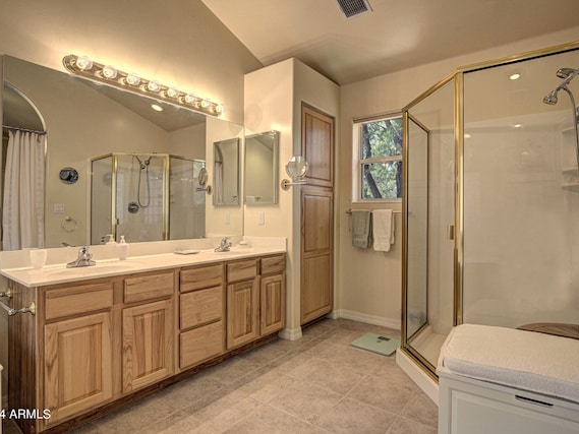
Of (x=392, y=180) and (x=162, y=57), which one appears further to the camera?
(x=392, y=180)

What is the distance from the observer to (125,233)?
95.4 inches

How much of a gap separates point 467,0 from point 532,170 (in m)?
1.39

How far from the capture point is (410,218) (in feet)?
9.02

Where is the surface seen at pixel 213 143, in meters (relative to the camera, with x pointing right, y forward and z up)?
(-0.71, 3.06, 0.68)

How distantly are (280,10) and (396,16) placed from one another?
39.4 inches

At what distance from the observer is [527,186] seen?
2.35 metres

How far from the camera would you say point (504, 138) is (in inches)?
96.3

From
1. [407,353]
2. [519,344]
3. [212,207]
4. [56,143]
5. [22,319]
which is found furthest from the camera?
[212,207]

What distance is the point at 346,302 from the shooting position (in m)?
3.68

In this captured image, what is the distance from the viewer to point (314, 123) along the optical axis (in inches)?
131

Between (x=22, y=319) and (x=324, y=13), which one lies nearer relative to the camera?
(x=22, y=319)

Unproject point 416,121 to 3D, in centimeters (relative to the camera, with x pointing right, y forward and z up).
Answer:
(111, 276, 83)

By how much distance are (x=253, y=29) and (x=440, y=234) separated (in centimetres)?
257

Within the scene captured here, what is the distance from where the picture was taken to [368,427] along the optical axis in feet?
5.74

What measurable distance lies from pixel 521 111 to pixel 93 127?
309 cm

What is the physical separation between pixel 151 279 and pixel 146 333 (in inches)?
12.9

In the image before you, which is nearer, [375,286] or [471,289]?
[471,289]

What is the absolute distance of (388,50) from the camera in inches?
120

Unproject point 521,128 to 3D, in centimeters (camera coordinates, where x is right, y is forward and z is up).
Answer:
(177, 239, 67)

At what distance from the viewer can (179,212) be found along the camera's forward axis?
9.07 ft

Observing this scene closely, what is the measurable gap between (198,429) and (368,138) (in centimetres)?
307

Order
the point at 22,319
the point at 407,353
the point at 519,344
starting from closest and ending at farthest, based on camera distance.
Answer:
the point at 519,344 < the point at 22,319 < the point at 407,353
